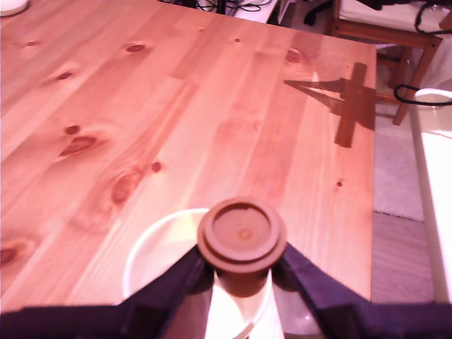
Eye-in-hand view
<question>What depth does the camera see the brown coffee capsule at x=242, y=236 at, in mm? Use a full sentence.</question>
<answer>The camera sees the brown coffee capsule at x=242, y=236 at a depth of 105 mm.</answer>
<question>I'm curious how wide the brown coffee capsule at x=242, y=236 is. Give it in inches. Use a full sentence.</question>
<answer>The physical width of the brown coffee capsule at x=242, y=236 comes out to 1.1 in.</answer>
